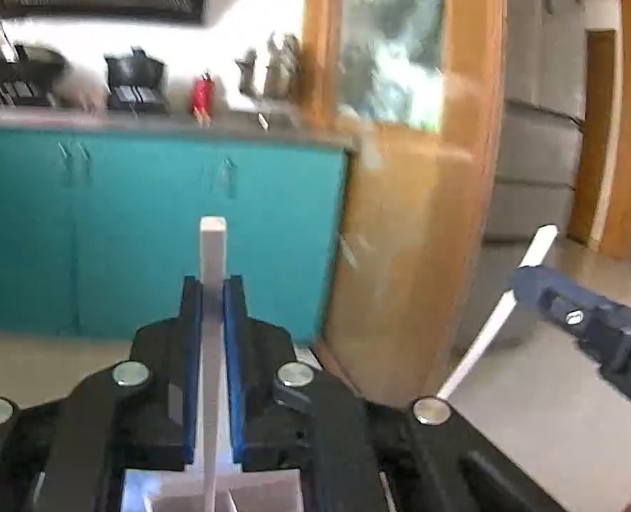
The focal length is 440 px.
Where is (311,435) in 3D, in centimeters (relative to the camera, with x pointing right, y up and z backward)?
(0.1, -3.3, -7.6)

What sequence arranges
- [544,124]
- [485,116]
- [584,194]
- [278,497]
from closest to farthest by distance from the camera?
[278,497], [485,116], [544,124], [584,194]

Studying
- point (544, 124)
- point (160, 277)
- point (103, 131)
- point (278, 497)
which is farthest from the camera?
point (544, 124)

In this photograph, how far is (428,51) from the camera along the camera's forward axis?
3.368ft

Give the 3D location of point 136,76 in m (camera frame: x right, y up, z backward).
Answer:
(-0.570, 0.581, -1.254)

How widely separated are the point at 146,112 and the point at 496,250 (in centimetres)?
135.6

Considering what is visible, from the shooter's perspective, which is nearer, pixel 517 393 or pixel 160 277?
pixel 160 277

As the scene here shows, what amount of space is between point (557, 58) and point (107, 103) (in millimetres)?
1706

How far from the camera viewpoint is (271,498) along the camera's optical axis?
0.35 metres

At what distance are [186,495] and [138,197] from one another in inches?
41.20

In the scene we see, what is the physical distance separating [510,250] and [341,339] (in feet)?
2.43

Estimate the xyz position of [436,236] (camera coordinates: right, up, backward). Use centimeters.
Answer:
(29.1, 3.9, -102.5)

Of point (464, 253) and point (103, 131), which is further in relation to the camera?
point (103, 131)

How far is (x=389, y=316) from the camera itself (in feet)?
3.96

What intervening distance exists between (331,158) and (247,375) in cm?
133.8

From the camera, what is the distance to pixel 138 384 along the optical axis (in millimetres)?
78

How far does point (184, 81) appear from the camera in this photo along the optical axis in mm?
1565

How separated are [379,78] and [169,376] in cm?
133.8

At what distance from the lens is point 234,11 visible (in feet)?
5.12

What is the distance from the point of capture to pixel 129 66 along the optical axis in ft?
4.05

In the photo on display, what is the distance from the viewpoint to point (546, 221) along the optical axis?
168.3 centimetres

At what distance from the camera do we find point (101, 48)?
4.547ft

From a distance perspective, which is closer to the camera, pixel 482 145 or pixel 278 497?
pixel 278 497
